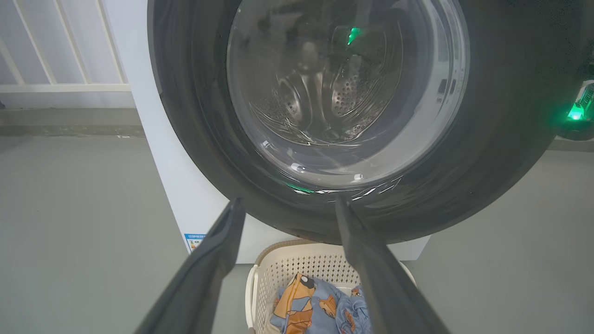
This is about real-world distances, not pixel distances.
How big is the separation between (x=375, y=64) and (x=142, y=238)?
0.703 metres

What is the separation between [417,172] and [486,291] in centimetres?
42.9

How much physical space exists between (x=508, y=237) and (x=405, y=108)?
638 millimetres

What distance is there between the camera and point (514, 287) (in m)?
0.538

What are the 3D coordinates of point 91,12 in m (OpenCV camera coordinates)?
(-0.823, -0.609, 0.882)

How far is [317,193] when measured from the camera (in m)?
0.395

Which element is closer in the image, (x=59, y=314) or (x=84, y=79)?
(x=59, y=314)

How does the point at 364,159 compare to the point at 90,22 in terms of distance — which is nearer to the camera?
the point at 364,159

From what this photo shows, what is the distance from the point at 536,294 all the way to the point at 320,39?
2.509 feet

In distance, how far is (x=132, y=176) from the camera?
33.17 inches

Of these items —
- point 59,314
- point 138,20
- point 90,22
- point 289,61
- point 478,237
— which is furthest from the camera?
point 90,22

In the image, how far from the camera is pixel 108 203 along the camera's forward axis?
2.370 ft

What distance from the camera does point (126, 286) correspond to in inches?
20.07

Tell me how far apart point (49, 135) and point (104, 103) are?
0.279 meters

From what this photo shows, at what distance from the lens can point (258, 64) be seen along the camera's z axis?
0.341m

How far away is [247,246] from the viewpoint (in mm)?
515

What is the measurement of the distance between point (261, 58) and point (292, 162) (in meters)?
0.176

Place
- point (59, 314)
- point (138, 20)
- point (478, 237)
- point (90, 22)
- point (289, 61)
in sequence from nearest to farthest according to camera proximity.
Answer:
point (138, 20) < point (289, 61) < point (59, 314) < point (478, 237) < point (90, 22)

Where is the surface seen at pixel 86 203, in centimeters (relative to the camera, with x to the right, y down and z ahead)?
(-66.8, 13.1, 71.7)

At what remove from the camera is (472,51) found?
28.1 centimetres

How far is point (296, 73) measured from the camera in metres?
0.372

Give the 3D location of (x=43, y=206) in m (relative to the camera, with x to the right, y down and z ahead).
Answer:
(-0.797, 0.139, 0.694)

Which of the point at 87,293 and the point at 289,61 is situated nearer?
the point at 289,61
